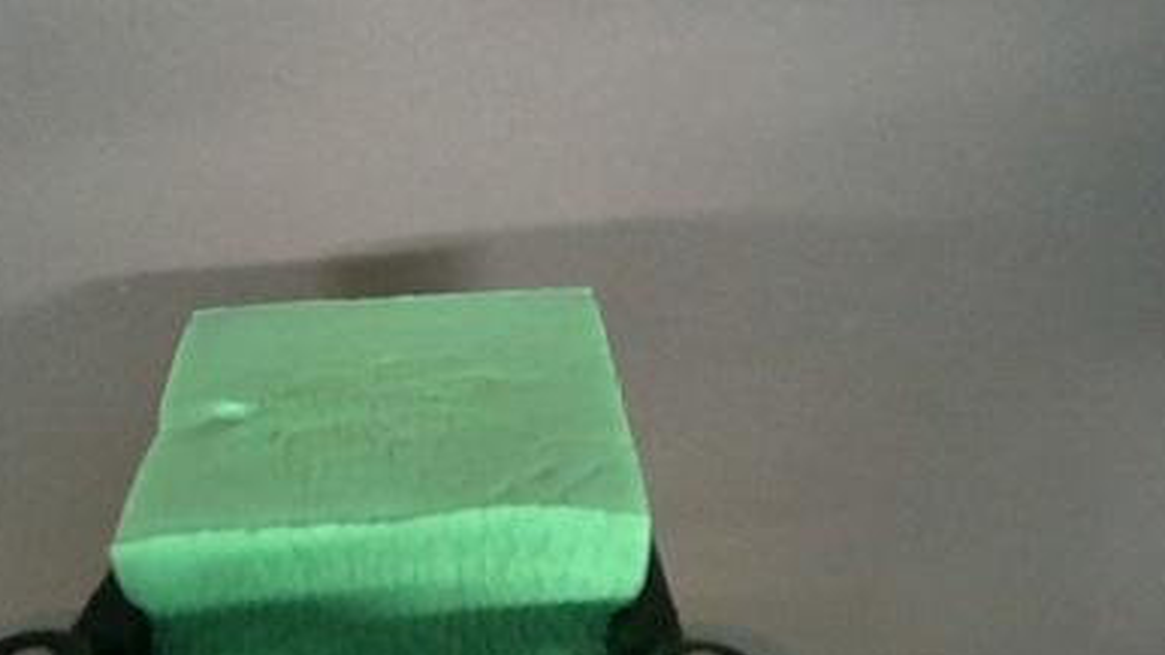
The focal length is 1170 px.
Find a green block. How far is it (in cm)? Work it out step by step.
Position in the image: (384, 541)
Opposite edges: (122, 582), (644, 575)
Apparent span = √((644 − 122)² + (582 − 575)²) = 522 px
Physical span ≈ 5.8 cm
Distance from the camera = focal length × physical span ÷ apparent span = 1170 × 5.8 ÷ 522 = 13.0 cm
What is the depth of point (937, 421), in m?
0.243
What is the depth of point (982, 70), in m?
0.224
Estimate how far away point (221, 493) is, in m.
0.129
